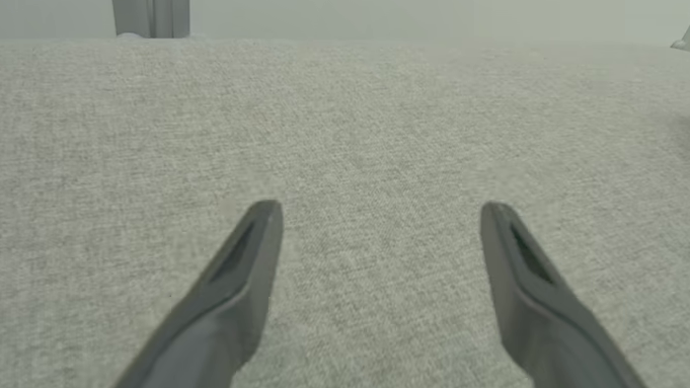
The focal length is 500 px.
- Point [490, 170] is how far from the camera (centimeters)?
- 20.4 cm.
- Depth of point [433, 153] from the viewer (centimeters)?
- 20.6 cm.
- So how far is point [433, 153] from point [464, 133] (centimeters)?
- 3.0 cm.
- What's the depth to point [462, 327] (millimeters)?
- 137 mm.
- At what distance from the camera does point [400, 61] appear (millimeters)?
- 294 mm.
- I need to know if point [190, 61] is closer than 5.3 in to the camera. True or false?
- False.
